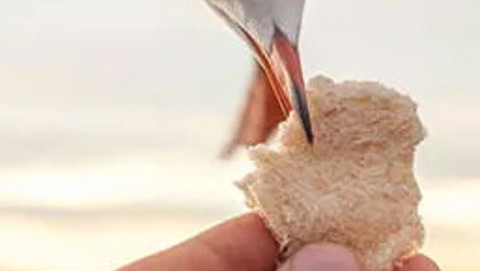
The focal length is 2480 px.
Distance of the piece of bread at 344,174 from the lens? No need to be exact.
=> 75 centimetres
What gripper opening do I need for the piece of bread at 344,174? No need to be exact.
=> 5 centimetres
